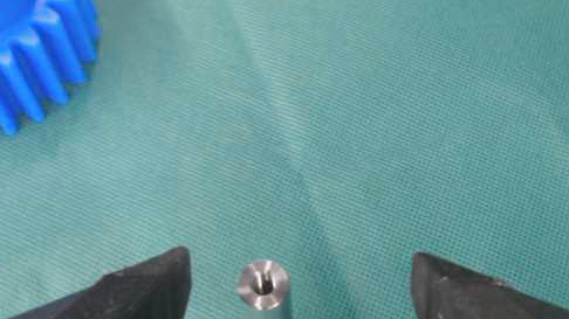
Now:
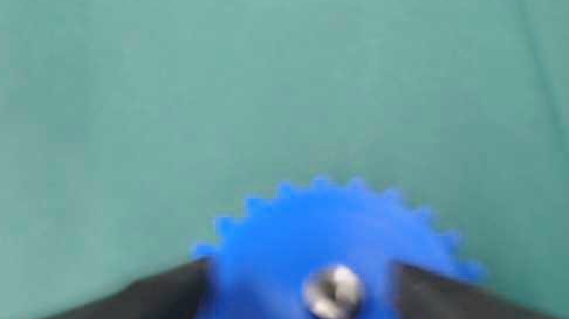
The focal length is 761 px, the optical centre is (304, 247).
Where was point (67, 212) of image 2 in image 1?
out of view
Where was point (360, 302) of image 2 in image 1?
out of view
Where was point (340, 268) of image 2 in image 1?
out of view
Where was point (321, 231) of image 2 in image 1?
out of view
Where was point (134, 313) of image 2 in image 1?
on the gripper
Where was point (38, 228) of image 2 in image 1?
out of view
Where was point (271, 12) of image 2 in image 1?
out of view
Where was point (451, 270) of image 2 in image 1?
moved
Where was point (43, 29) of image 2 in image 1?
out of view
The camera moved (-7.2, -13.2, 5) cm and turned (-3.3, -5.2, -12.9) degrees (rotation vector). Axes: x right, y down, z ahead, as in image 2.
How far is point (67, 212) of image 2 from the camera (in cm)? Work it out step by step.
In image 1: out of view, so can't triangulate
Depth ≈ 22.7 cm
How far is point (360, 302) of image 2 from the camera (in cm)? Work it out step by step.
In image 1: out of view, so can't triangulate
Depth ≈ 16.9 cm
